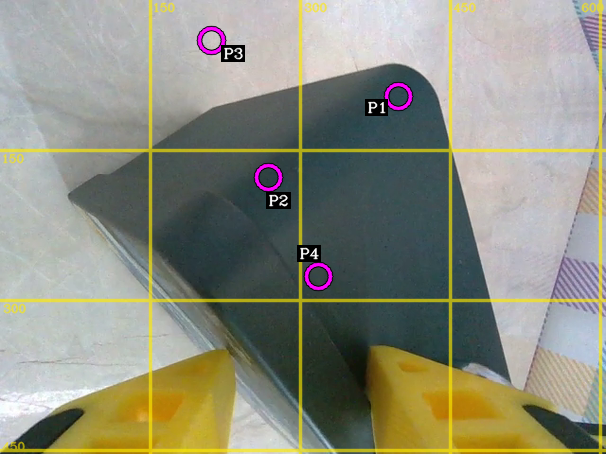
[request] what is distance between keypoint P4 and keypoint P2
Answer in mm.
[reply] 22 millimeters
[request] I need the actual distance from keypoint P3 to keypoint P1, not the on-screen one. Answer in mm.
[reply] 130 millimeters
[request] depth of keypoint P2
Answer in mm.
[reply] 73 millimeters
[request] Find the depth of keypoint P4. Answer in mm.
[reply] 76 millimeters
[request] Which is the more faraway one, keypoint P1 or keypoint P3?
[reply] keypoint P3
